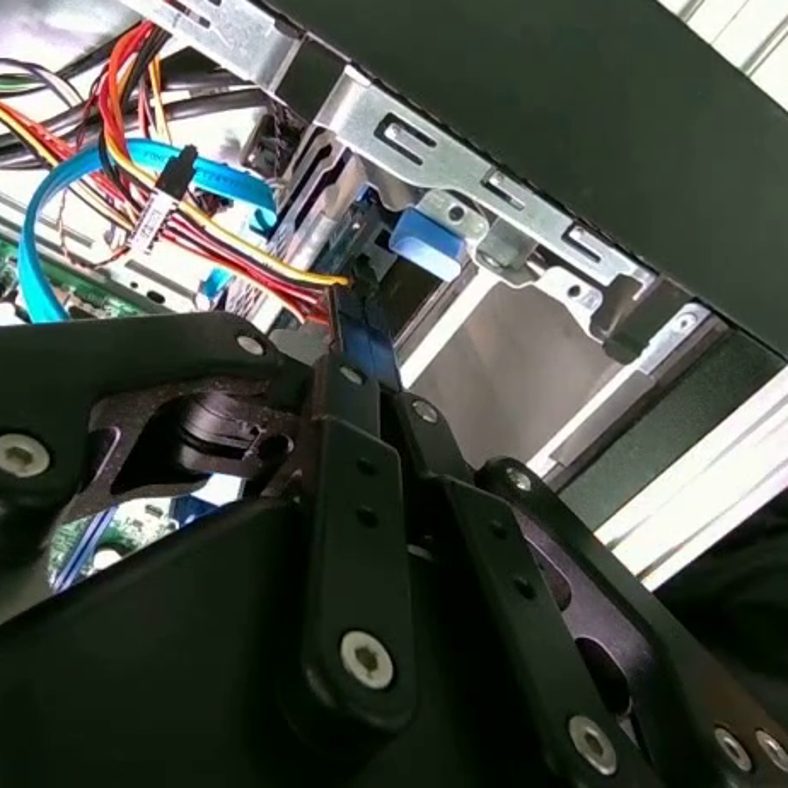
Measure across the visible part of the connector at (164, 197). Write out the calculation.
True size: about 2.6 cm
Edge pixels: (136, 250), (192, 147)
Size in pixels = sqrt((192 - 136)^2 + (250 - 147)^2) = 117 px
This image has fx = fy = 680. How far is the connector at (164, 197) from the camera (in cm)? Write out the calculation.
Distance = focal length * true size / size in pixels = 680 * 2.6 / 117 = 15.1 cm
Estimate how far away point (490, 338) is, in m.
0.266
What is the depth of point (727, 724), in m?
0.084
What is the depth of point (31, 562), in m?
0.073
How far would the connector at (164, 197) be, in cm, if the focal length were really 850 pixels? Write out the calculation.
Distance = focal length * true size / size in pixels = 850 * 2.6 / 117 = 18.9 cm
